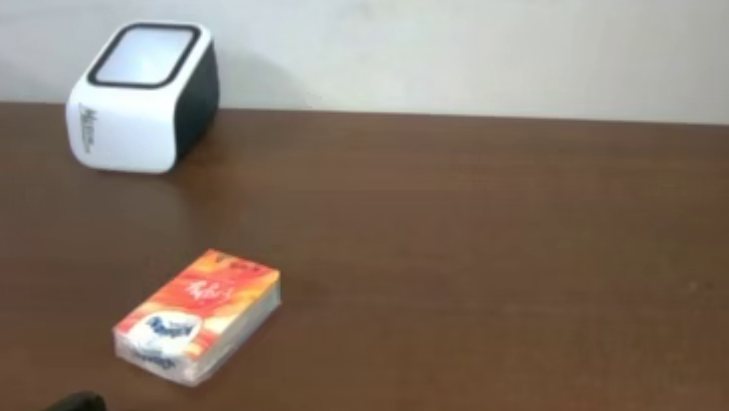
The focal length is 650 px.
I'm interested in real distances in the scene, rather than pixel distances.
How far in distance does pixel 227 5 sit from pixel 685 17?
419mm

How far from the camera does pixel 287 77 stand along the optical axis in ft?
2.091

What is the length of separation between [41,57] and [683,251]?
60.8 cm

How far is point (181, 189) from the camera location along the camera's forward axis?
0.515 m

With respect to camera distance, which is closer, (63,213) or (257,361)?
(257,361)

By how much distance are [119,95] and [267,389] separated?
0.291 metres

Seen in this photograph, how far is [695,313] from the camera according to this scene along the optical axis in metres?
0.366

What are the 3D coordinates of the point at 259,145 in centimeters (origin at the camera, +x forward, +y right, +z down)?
(57.9, -9.0, -5.3)

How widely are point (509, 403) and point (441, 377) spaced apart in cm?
3.7

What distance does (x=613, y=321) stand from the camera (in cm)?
36.4

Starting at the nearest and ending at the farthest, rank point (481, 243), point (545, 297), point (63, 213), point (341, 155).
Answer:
1. point (545, 297)
2. point (481, 243)
3. point (63, 213)
4. point (341, 155)

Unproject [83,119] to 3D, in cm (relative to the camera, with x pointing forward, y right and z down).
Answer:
(52.3, -21.6, -6.7)

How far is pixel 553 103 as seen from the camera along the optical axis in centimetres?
61.3

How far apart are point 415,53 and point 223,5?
0.600 ft

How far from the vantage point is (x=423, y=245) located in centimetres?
43.8

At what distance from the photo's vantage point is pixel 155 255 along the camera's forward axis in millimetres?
438

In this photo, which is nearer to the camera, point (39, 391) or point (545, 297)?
point (39, 391)

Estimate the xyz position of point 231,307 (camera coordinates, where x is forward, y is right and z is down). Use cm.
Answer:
(34.8, -6.8, 5.3)

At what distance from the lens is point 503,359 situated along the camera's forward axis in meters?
0.342

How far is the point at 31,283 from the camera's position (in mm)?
418

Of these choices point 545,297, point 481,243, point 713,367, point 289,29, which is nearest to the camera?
point 713,367

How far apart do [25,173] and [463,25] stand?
391mm
